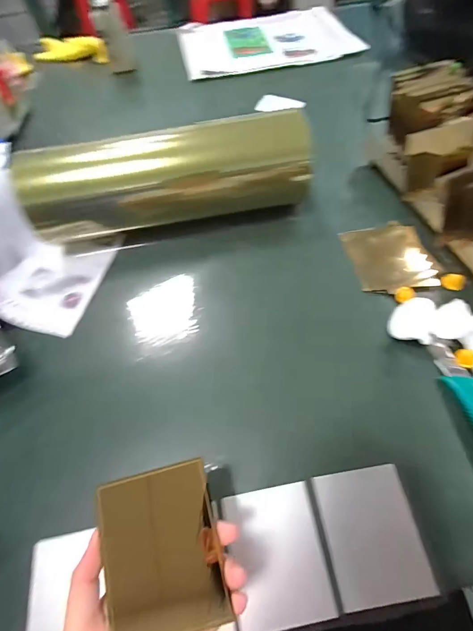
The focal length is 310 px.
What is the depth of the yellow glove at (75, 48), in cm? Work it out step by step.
Opposite edges: (33, 55), (108, 56)
Actual span ≈ 17.1 cm
Span in the image = sqrt((108 - 33)^2 + (56 - 55)^2) = 75 px
Depth = focal length * actual span / span in the image = 310 * 17.1 / 75 = 70.7 cm
